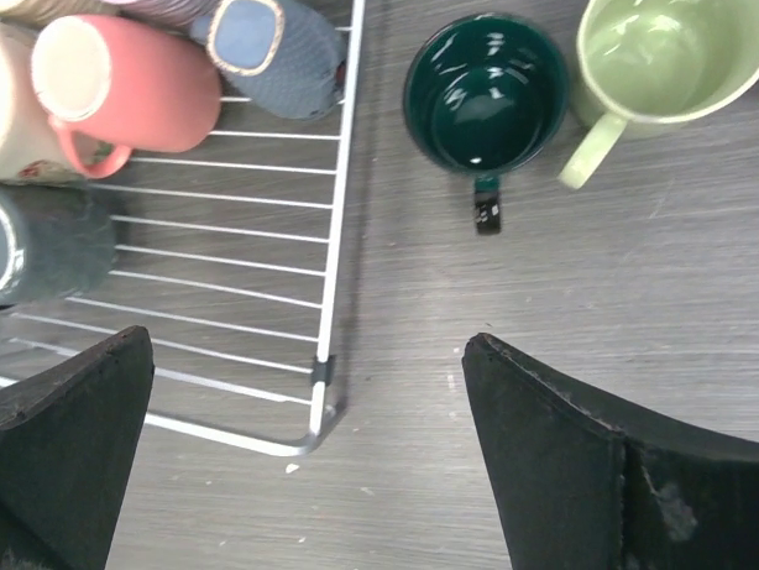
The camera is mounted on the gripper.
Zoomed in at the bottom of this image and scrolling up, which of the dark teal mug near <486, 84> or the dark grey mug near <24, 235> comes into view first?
The dark grey mug.
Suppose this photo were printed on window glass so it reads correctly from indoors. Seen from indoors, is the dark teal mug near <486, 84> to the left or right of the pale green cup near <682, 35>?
Left.
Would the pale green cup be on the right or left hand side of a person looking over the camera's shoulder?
Right.
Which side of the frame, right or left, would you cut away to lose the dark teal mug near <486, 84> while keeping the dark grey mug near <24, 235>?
Right.
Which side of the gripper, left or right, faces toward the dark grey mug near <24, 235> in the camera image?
Left.
